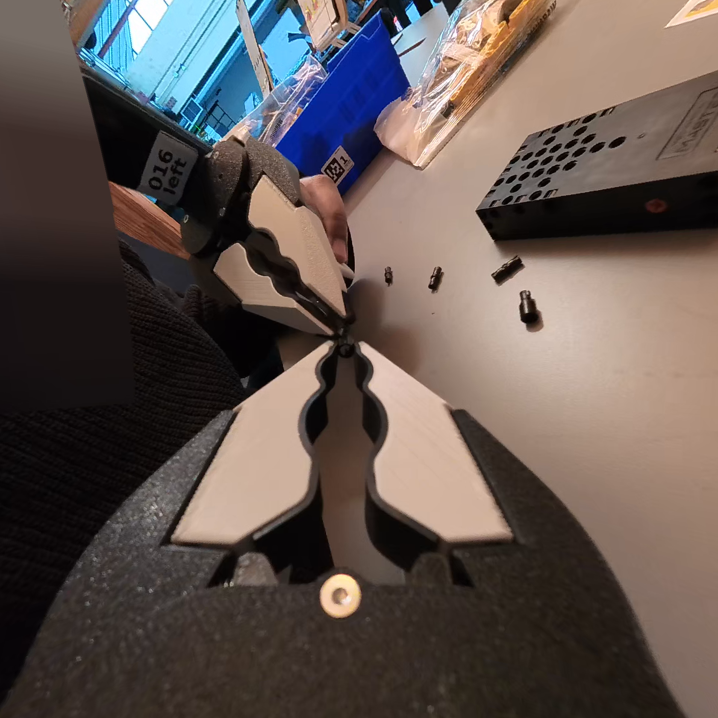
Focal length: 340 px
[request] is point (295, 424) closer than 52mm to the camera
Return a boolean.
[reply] False
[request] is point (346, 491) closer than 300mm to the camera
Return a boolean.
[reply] True
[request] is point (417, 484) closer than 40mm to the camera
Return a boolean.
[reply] False
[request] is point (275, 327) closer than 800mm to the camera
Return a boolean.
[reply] True
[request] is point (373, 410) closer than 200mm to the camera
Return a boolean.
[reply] True
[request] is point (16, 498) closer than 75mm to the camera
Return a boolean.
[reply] False
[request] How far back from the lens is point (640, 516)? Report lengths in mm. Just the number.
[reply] 101
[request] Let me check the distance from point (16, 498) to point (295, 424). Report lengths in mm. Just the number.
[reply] 151
